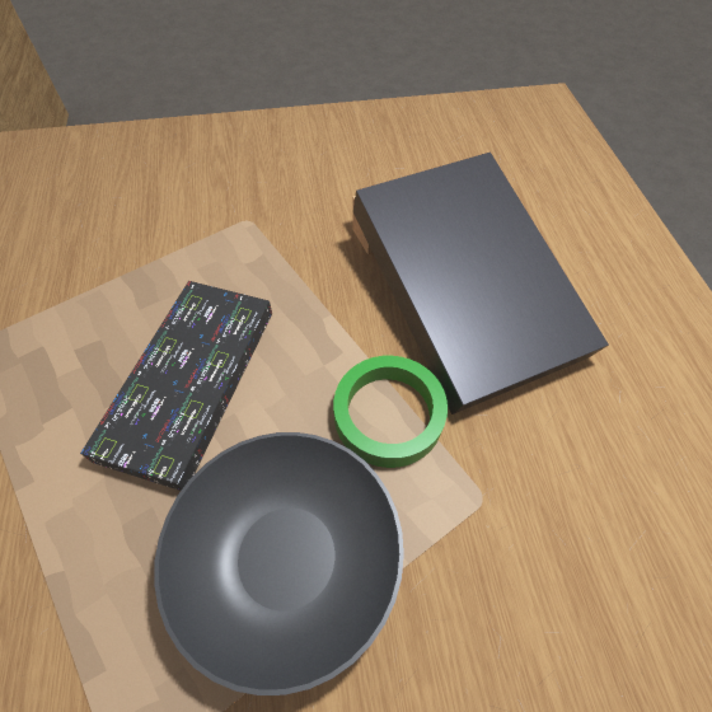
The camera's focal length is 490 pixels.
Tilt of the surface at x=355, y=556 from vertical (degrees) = 57
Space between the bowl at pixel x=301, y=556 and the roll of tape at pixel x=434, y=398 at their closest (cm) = 2.0
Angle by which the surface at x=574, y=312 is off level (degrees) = 13
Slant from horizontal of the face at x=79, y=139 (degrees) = 0
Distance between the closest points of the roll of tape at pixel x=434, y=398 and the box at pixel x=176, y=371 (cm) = 9.6
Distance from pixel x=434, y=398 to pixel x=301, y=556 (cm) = 17.2
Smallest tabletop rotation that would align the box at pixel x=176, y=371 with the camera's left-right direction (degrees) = 73
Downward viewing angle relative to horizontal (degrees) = 58
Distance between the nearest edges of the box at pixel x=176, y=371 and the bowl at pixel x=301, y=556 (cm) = 2.3
